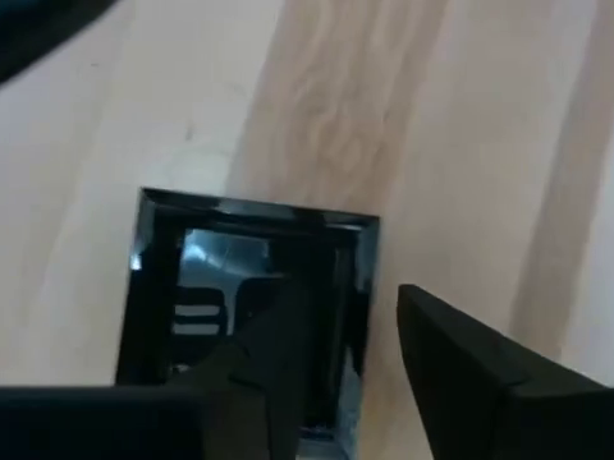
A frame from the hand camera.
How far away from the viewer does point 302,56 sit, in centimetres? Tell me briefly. Approximately 12.7 cm.
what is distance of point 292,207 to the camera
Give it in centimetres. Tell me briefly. 11.5 cm or so.
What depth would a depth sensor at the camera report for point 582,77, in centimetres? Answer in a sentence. It's about 12.4 cm away.
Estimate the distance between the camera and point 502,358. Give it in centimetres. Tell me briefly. Close to 6.5 cm.
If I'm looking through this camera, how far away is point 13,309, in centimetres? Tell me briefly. Approximately 12.6 cm.
